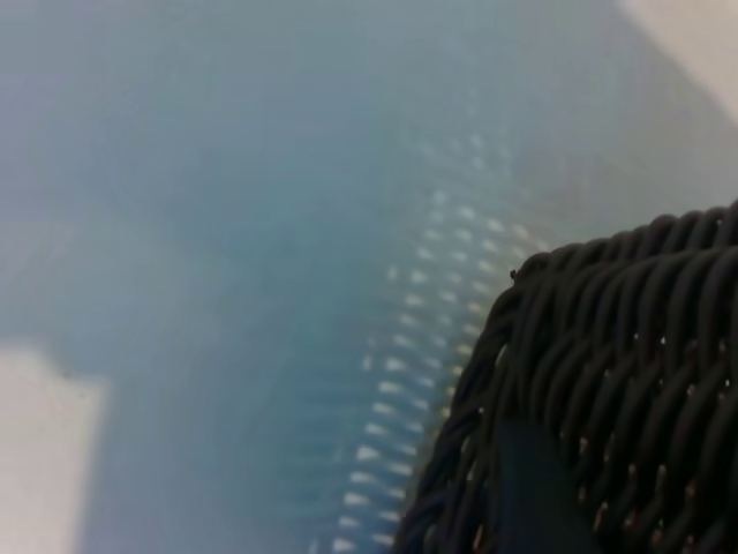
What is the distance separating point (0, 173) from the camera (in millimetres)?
84

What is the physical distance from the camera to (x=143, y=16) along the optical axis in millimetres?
97

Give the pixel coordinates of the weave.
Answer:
[629,345]
